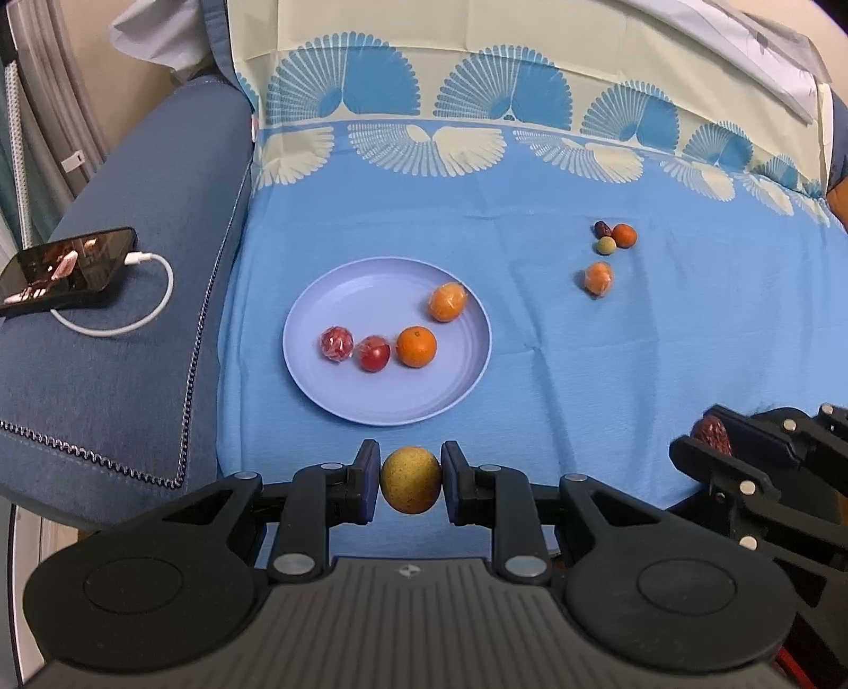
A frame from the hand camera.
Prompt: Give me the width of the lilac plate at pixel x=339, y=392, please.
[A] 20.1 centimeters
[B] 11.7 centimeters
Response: [A] 20.1 centimeters

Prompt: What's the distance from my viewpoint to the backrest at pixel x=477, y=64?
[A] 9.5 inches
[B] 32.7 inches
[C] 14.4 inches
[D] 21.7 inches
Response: [D] 21.7 inches

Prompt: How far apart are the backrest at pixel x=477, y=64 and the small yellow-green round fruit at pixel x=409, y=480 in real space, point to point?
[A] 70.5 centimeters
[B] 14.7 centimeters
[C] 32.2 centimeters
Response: [A] 70.5 centimeters

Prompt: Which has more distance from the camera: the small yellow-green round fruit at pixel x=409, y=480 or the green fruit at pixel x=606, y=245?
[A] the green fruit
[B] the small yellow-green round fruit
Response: [A] the green fruit

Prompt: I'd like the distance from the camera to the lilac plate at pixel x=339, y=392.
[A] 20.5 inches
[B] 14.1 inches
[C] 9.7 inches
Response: [B] 14.1 inches

